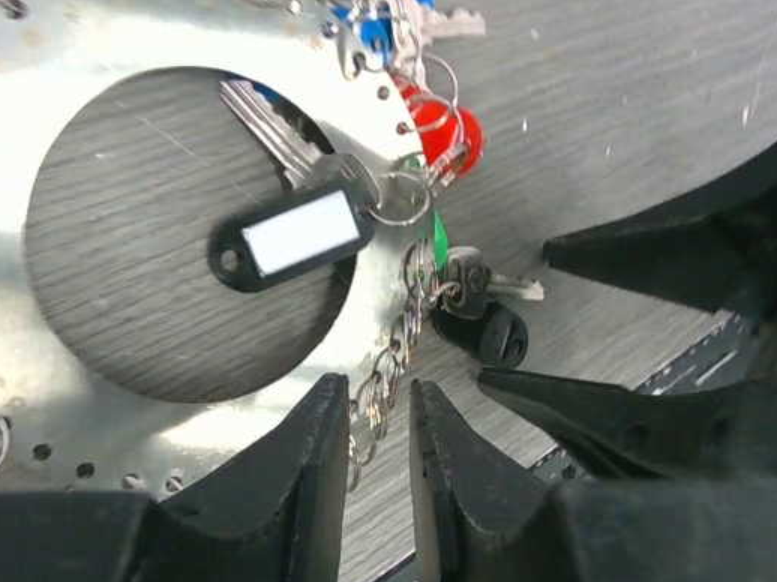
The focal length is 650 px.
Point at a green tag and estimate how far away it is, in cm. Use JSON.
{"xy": [441, 236], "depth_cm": 20.5}
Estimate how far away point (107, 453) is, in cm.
16.4
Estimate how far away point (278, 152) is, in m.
0.18
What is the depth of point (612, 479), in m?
0.21
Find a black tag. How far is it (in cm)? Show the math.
Position in the image: (309, 228)
Edges: (220, 281), (367, 188)
Apparent size = √((367 - 220)² + (281 - 188)²) = 174 px
Real size ≈ 4.8 cm
Distance from the camera = focal length · real size / apparent size = 650 · 4.8 / 174 = 17.9 cm
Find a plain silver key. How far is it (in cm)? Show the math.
Position in the image: (296, 153)
Edges: (235, 79), (309, 172)
Apparent size = √((309 - 235)² + (172 - 79)²) = 119 px
Real size ≈ 3.1 cm
Distance from the camera = focal length · real size / apparent size = 650 · 3.1 / 119 = 16.9 cm
